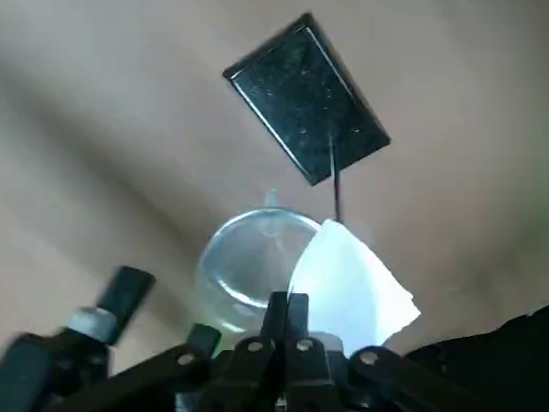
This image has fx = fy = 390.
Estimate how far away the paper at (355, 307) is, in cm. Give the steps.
True span ≈ 5.4 cm
Edges: (304, 251), (385, 339)
Span in pixels = √((385 − 304)² + (339 − 251)²) = 120 px
Distance from the camera = focal length × true span / span in pixels = 390 × 5.4 / 120 = 17.6 cm
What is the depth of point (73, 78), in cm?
50.9
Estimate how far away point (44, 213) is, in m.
0.620
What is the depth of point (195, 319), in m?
0.754
